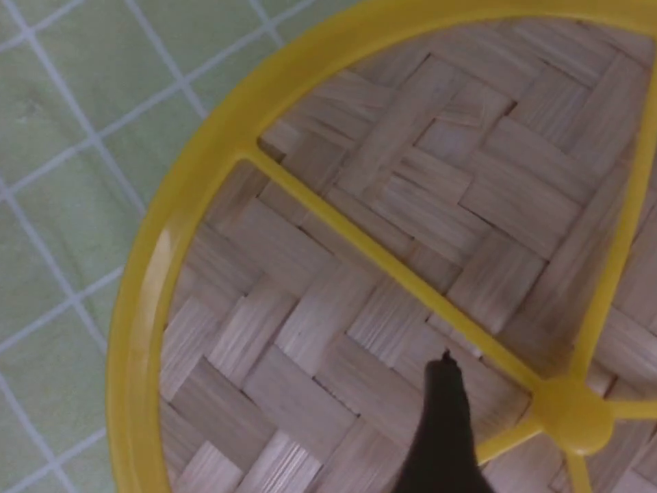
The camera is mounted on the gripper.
point (183, 104) depth - 24.0 centimeters.
point (102, 164) distance from viewpoint - 24.0 centimeters.
point (183, 104) distance from point (24, 292) - 9.4 centimeters.
depth at point (34, 211) - 24.0 centimeters.
point (24, 292) z-depth - 23.9 centimeters.
depth to point (131, 79) - 24.1 centimeters.
point (46, 179) camera depth - 24.1 centimeters.
